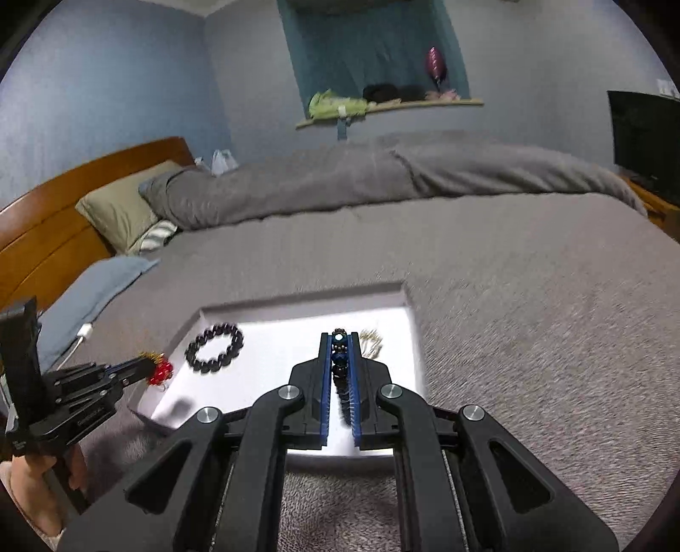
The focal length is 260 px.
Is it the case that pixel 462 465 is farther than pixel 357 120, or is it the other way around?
pixel 357 120

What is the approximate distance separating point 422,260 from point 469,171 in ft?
1.248

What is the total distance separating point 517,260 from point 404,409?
34.9 centimetres

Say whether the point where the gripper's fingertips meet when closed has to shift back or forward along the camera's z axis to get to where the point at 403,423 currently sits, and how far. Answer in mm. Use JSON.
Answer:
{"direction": "back", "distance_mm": 67}

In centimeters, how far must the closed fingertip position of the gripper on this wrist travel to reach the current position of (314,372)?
4.0

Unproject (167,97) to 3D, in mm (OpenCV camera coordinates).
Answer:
(-1275, -1369, 1303)

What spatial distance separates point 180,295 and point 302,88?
2174 millimetres

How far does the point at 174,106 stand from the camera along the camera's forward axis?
4.544 feet

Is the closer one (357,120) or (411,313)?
(411,313)

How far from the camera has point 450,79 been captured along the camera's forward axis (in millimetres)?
1713

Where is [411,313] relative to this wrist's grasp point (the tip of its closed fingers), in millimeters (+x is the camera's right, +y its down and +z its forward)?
(73, -2, 122)

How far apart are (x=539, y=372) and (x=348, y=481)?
17.9 centimetres

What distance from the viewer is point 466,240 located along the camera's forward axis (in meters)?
0.399

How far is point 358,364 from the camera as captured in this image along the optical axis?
95 millimetres

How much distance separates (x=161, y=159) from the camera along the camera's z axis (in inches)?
49.29

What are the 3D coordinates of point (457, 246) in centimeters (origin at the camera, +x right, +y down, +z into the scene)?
(19.3, -5.1, 38.4)

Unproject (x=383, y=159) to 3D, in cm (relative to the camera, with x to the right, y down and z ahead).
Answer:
(13.4, -34.3, 69.1)

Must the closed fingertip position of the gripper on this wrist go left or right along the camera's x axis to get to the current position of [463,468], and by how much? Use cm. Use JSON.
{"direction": "right", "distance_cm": 3.3}

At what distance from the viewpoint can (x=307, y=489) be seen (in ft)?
0.466

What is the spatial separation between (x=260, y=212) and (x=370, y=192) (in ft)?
1.172

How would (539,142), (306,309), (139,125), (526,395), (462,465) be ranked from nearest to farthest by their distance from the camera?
(462,465) → (526,395) → (306,309) → (139,125) → (539,142)

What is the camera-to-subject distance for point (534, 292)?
0.249 meters

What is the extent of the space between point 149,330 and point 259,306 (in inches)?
10.22

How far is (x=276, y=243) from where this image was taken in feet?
1.938

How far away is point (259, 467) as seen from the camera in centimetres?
4.6

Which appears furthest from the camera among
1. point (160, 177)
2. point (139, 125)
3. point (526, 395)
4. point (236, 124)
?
point (236, 124)

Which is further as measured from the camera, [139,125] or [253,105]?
[253,105]
